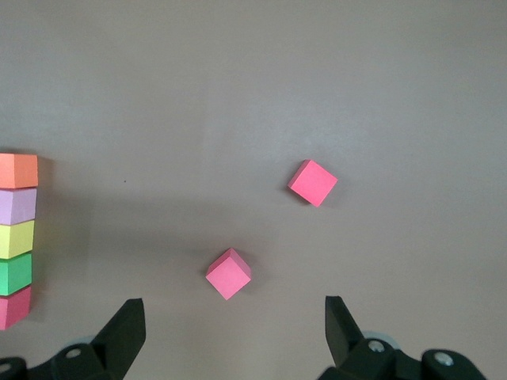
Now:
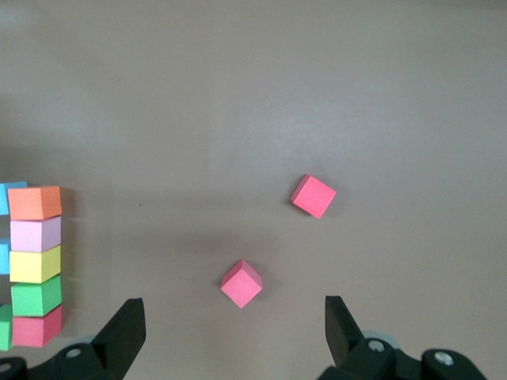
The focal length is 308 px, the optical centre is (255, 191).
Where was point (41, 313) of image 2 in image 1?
[6, 293]
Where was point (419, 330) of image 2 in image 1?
[416, 335]
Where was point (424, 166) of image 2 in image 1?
[431, 159]
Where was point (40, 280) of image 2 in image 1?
[6, 256]
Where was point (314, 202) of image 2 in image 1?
[313, 189]
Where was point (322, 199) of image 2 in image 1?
[321, 187]
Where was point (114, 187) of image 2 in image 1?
[97, 160]
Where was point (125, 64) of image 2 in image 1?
[118, 27]
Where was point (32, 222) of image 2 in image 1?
[2, 190]
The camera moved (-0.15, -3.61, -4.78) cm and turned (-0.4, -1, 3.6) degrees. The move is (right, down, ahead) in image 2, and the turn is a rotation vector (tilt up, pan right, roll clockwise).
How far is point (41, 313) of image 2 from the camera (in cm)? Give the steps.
In image 1: (6, 293)
Lens distortion: small
With the camera's turn undone = (6, 293) rotated by (0.4, 1, -3.6) degrees = (22, 304)
Shift in x = 22 - 41 = -19 px
Pixels from centre = 22 - 255 = -233 px
Depth = (focal length * move right - pixels from centre * move ahead) / shift = (308 * (-0.15) - (-233) * (-4.78)) / (-19) = (-46.2 - 1113.74) / (-19) = -1159.94 / (-19) = 61.0 cm
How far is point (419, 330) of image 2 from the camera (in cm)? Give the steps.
In image 1: (416, 335)
Lens distortion: small
With the camera's turn undone = (416, 335) rotated by (0.4, 1, -3.6) degrees = (431, 323)
Shift in x = 431 - 419 = 12 px
Pixels from centre = 431 - 255 = 176 px
Depth = (focal length * move right - pixels from centre * move ahead) / shift = (308 * (-0.15) - 176 * (-4.78)) / 12 = (-46.2 - (-841.28)) / 12 = 795.08 / 12 = 66.3 cm
